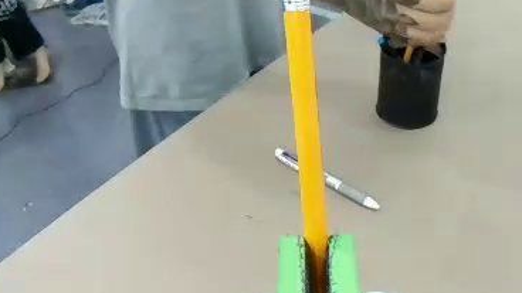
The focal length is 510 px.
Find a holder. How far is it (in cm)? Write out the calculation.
Pixel: (410, 79)
Edges: (379, 81), (438, 87)
Span in the image = √((438 - 379)² + (87 - 81)²) = 59 px
Actual span ≈ 7.2 cm
Distance from the camera = focal length × actual span / span in the image = 510 × 7.2 / 59 = 62.2 cm
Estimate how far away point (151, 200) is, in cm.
55.7
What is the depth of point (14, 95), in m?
2.308
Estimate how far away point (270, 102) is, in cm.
68.3
